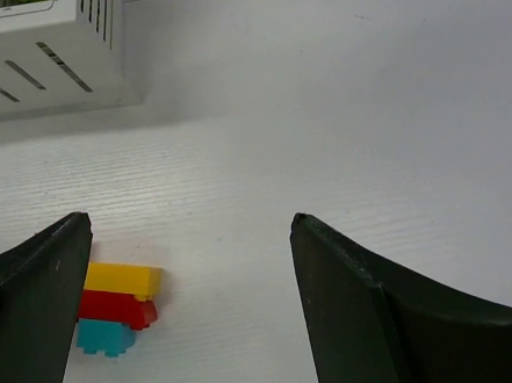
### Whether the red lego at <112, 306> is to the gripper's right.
no

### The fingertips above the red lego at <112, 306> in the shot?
yes

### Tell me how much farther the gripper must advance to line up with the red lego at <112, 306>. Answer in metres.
0.046m

